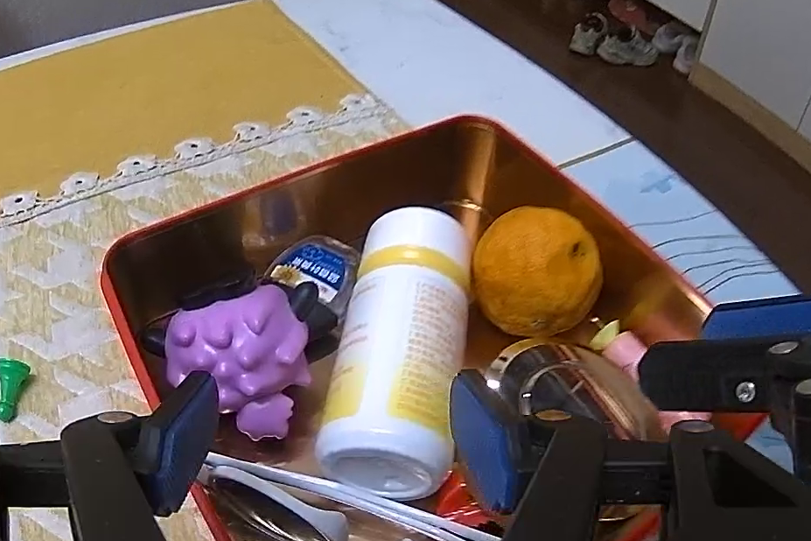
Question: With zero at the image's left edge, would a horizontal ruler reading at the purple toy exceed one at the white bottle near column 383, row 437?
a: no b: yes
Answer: a

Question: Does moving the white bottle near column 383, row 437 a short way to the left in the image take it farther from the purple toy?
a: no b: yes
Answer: a

